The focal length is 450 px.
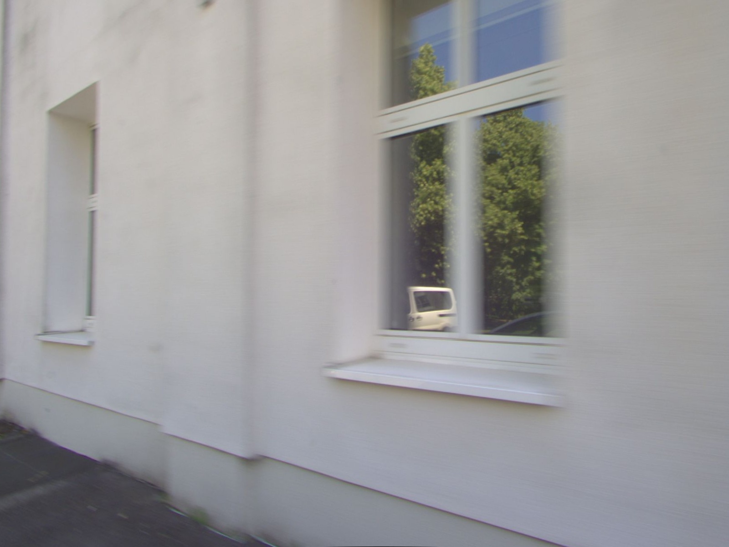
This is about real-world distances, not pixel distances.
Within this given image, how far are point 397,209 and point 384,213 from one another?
0.31 m

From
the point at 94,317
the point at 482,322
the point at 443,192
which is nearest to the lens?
the point at 482,322

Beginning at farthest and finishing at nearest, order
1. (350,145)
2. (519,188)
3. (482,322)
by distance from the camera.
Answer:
1. (519,188)
2. (350,145)
3. (482,322)

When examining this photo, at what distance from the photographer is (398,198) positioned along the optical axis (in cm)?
295

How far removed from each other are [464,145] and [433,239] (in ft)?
15.7

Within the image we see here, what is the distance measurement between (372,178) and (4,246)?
5093 mm

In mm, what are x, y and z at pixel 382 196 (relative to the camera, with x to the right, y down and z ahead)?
(113, -451, 2746)

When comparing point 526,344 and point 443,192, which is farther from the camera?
point 443,192

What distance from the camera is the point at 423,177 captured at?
21.1 ft

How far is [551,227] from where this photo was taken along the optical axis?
20.5 feet

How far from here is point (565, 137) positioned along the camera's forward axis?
6.51 feet

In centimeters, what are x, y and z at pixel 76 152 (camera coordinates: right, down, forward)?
(-316, -127, 506)

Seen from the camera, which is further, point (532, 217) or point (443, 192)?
point (443, 192)

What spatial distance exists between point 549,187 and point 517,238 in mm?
948

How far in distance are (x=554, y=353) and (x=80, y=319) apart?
16.7ft

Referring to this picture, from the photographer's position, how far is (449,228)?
25.1 feet

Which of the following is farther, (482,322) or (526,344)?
(526,344)

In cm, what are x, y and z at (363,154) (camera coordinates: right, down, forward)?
(0, -67, 263)

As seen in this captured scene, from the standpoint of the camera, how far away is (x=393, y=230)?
2.78m

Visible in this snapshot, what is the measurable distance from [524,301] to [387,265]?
4357mm

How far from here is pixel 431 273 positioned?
7073 millimetres

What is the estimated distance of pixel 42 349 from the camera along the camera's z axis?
4.68 metres

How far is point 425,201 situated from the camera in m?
6.98
